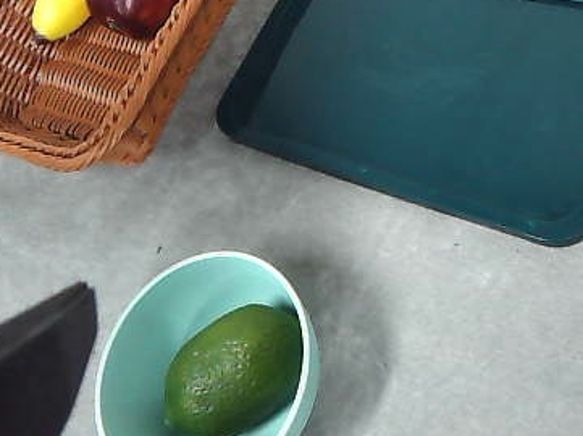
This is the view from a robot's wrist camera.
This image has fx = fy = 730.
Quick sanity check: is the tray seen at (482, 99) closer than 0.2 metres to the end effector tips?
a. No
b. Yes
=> a
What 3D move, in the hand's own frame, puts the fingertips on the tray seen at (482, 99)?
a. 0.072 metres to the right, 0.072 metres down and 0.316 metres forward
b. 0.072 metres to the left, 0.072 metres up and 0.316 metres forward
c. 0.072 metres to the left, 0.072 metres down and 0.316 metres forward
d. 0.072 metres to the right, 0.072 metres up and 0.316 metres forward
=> a
